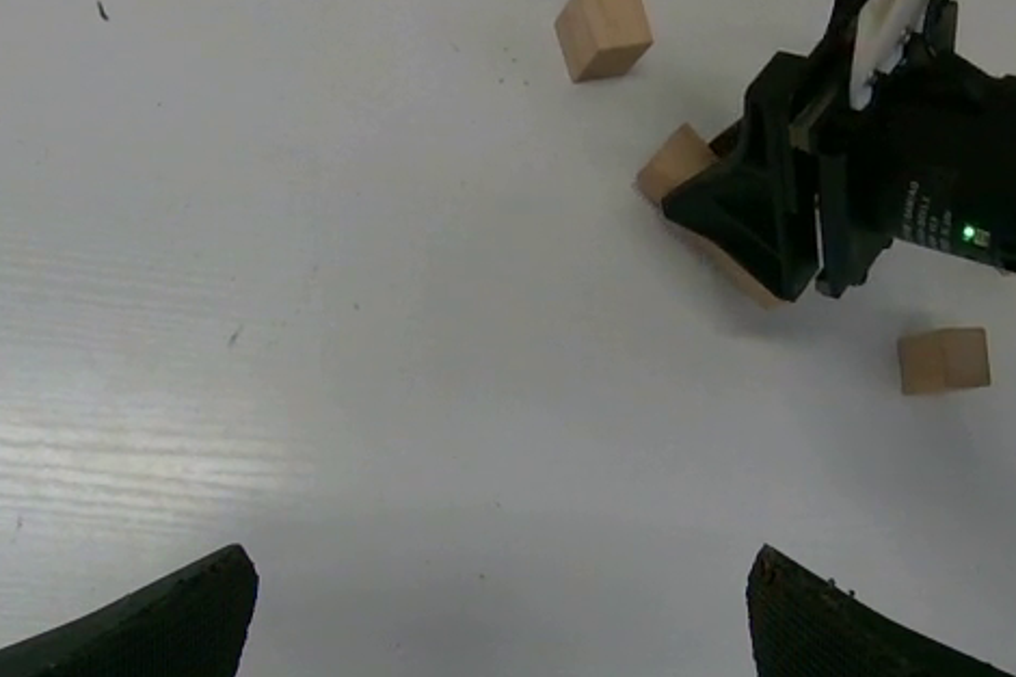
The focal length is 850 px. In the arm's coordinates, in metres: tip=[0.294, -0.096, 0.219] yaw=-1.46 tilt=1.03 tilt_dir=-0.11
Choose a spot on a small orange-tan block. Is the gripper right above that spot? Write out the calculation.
Small orange-tan block: at (604, 24)
Going straight down, the gripper lands at: (336, 556)
Gap right in the picture ≈ 0.100 m
Gap up in the picture ≈ 0.230 m
Picture right, in the arm's axes = (cos(yaw), sin(yaw)) = (cos(-1.46), sin(-1.46)) = (0.111, -0.994)
Picture up, in the arm's axes = (-sin(yaw), cos(yaw)) = (0.994, 0.111)
Move = gap right · picture right + gap up · picture up = 0.100 · (0.111, -0.994) + 0.230 · (0.994, 0.111) = (0.240, -0.074) m
Goal = tip + move = (0.294, -0.096) + (0.240, -0.074) = (0.534, -0.170) m
Length of the move = √(0.240² + (-0.074)²) = 0.251 m
Lined up (within 0.02 m)? 0.251 ≥ 0.02, so no
